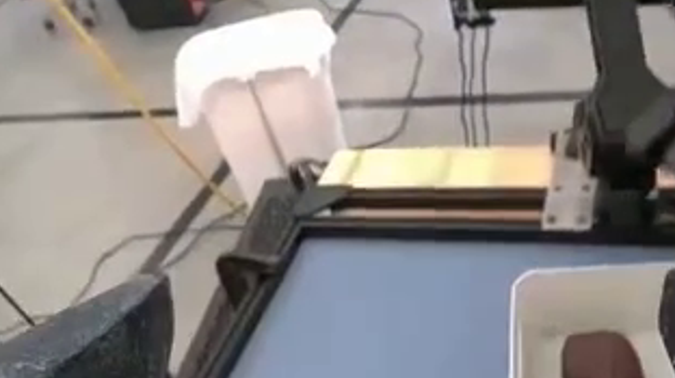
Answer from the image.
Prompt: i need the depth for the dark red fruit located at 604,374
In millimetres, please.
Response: ~513 millimetres

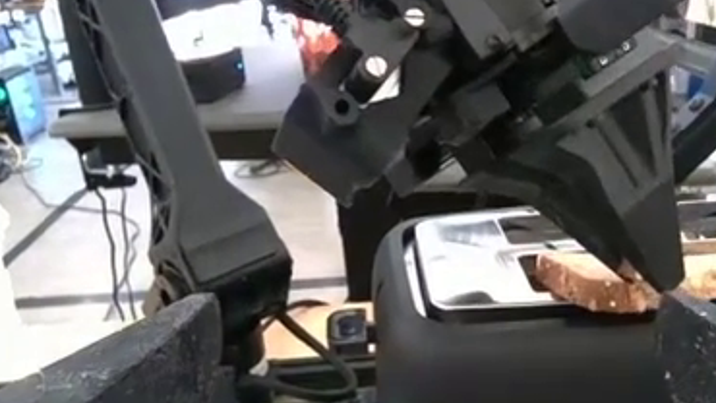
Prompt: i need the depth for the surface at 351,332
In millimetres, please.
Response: ~486 millimetres

